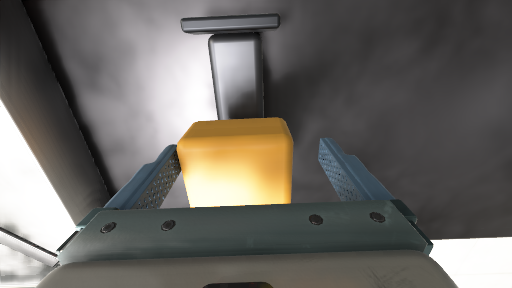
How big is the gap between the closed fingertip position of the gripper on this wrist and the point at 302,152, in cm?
11.0

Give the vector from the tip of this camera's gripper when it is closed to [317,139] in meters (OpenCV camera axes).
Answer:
(0.080, -0.012, 0.083)

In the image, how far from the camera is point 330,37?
0.20 metres

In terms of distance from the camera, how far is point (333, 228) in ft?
0.21

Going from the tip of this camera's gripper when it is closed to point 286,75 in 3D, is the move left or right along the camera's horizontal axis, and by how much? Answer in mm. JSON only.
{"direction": "right", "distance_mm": 37}

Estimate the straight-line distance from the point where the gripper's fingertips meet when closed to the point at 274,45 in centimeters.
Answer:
11.4

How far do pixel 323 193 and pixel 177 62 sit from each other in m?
0.25

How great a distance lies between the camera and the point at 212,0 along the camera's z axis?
18.4cm

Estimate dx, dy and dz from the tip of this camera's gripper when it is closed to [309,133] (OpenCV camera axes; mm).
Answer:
(69, -19, 79)

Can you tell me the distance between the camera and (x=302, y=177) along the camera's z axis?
0.27m

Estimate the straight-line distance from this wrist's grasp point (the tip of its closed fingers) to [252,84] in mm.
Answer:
65

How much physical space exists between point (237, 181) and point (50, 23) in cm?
23.5

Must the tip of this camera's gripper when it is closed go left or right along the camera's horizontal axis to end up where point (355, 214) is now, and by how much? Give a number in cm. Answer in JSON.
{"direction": "right", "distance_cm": 3.9}

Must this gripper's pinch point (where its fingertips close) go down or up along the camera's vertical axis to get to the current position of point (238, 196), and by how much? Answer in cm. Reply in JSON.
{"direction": "down", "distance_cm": 3.5}

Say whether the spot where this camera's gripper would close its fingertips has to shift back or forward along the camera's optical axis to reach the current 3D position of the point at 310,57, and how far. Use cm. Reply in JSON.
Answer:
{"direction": "forward", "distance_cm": 4.2}

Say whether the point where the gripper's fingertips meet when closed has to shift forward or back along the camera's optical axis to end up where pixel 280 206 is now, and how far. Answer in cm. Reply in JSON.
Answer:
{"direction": "back", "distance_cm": 8.9}

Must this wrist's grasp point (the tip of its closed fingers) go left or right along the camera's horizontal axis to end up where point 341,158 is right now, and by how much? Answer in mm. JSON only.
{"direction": "right", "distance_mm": 59}

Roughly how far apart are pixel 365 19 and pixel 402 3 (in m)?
0.03

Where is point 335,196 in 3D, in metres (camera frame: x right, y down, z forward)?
(0.113, 0.075, 0.285)

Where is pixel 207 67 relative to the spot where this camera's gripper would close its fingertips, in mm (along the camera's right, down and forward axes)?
(-46, -86, 46)
